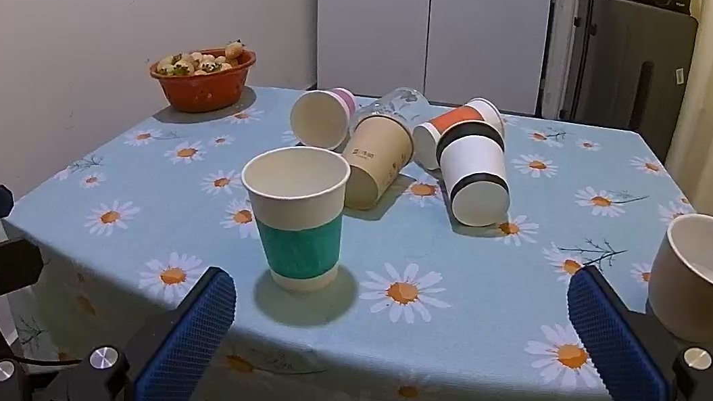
Question: When the wrist drifts right in the image from above the teal-banded paper cup seen at (292, 220), is it going away from or toward the beige mug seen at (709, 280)?
Answer: Toward

Question: Turned a quarter turn counterclockwise, would the brown cup seen at (378, 149) sit above the beige mug in the picture?
Answer: No

Question: Which would a tape measure from the camera show a smaller reading for, the brown cup seen at (378, 149) or the teal-banded paper cup seen at (292, 220)?
Answer: The teal-banded paper cup

